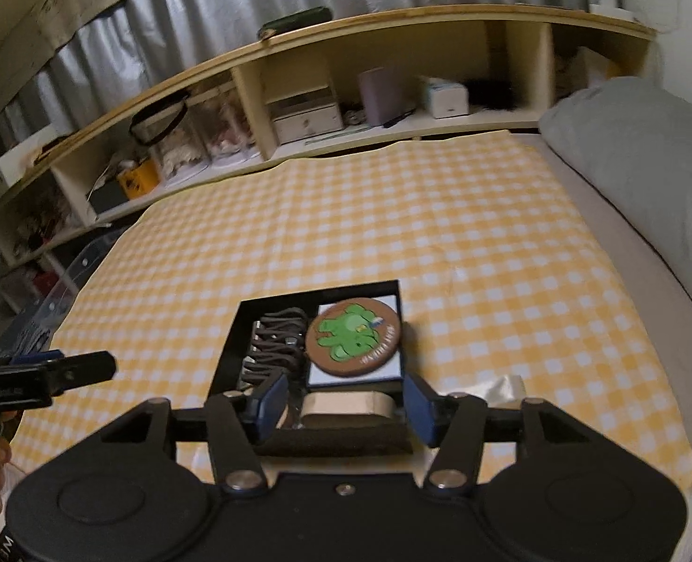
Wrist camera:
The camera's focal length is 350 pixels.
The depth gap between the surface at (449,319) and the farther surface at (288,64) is 36.3 centimetres.
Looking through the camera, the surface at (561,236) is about 45.2 centimetres away.
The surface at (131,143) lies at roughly 97.3 centimetres from the camera.
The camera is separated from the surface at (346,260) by 52.4 centimetres.
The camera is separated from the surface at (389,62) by 81.8 centimetres.
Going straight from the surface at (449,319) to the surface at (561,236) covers 23.6 centimetres.
